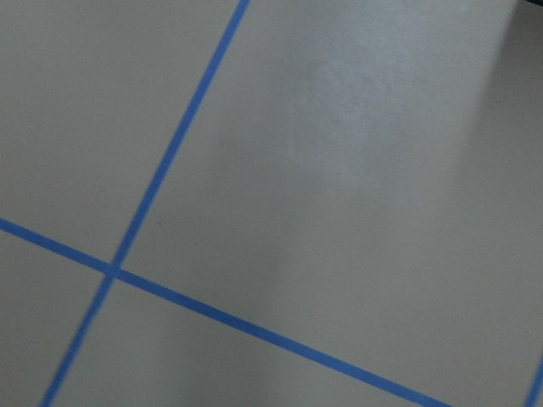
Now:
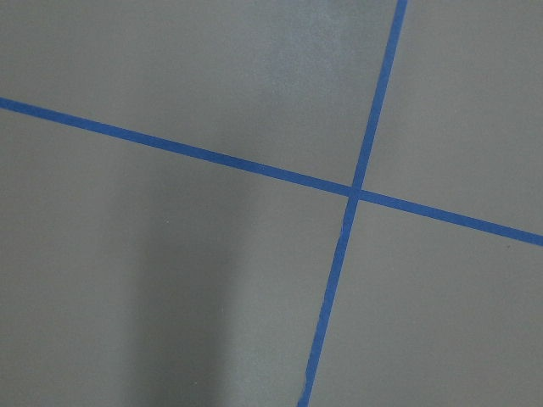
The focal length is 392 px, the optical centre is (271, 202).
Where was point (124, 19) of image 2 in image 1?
[307, 221]
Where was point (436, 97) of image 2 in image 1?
out of view
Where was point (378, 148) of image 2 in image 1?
out of view
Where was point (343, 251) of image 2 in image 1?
out of view
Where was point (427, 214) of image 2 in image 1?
out of view
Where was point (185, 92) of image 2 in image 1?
[364, 309]
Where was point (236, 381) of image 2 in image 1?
out of view
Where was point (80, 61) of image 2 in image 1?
[257, 261]
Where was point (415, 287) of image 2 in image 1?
out of view
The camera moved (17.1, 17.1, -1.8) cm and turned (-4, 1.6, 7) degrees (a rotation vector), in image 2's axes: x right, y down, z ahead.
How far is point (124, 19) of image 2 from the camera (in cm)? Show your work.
In image 1: (307, 221)
Lens distortion: small
Without the rotation = (307, 221) rotated by (4, -1.6, -7) degrees = (296, 190)
Shift in x = 296 - 124 = 172 px
Pixels from centre = 296 - 271 = 25 px
Depth = (focal length * move right - pixels from centre * move ahead) / shift = (392 * 17.1 - 25 * (-1.8)) / 172 = (6703.2 - (-45)) / 172 = 6748.2 / 172 = 39.2 cm
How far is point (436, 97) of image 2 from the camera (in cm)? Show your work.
In image 1: out of view, so can't triangulate
Estimated depth: about 39.4 cm
